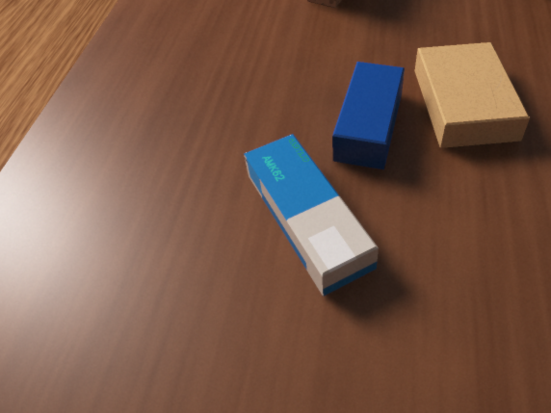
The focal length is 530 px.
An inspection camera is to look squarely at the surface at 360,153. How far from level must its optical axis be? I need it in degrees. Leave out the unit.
0
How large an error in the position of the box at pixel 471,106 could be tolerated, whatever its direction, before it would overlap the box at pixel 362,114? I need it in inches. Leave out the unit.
0.4
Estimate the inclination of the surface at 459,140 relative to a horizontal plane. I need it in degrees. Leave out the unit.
90
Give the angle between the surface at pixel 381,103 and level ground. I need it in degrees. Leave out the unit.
0
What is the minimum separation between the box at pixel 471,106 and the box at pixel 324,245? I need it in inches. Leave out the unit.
2.4
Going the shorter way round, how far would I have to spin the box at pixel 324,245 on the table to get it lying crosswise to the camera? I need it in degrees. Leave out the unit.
64
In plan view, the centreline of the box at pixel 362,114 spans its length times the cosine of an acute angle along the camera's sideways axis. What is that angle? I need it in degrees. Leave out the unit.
73
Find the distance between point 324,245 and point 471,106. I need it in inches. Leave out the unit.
3.9
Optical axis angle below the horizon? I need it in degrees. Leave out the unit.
52
